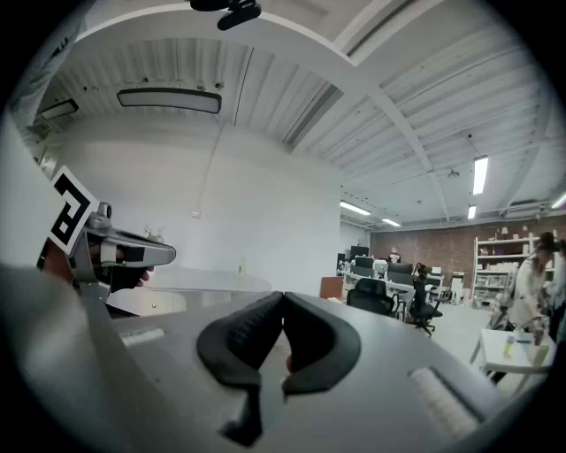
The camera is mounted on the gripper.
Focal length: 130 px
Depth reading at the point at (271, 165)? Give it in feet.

5.5ft

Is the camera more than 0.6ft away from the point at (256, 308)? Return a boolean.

false

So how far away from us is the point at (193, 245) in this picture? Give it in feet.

4.0ft

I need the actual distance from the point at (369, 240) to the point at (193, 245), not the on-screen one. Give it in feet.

19.0ft

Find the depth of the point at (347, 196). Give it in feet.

11.0ft

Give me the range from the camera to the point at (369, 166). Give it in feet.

6.8ft

